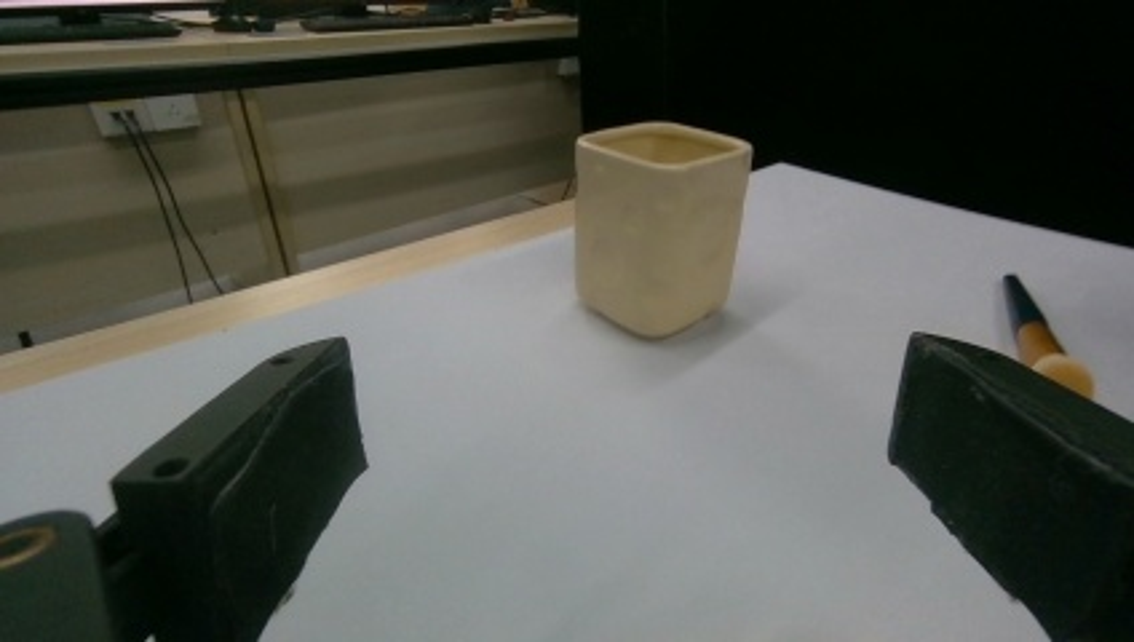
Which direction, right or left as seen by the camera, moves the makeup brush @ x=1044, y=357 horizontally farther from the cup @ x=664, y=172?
Right

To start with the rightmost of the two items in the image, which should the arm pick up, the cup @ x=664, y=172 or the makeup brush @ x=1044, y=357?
The makeup brush

